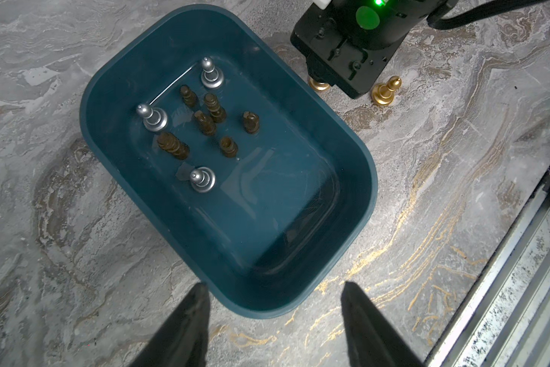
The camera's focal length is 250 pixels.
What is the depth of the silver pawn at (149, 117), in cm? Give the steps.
True size ~ 3.1 cm
Endpoints: (137, 113), (167, 124)
Size in the image = sqrt((167 - 137)**2 + (124 - 113)**2) = 32 px
Distance = focal length * true size / size in the image = 250 * 3.1 / 32 = 24.2 cm
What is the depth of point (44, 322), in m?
0.231
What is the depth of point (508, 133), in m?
0.293
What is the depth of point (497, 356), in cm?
24.6
